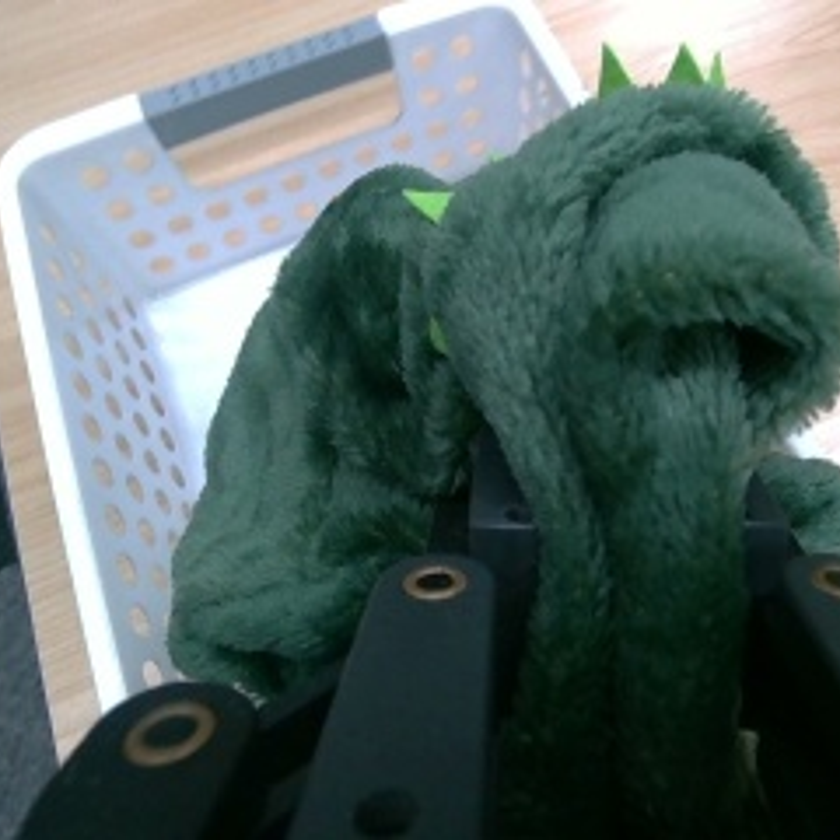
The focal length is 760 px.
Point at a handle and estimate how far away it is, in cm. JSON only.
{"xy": [264, 82], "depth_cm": 23.8}
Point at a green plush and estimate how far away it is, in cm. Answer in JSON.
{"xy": [593, 302], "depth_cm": 7.4}
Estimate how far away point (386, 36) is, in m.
0.242
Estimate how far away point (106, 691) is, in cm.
16.6
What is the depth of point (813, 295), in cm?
7.3
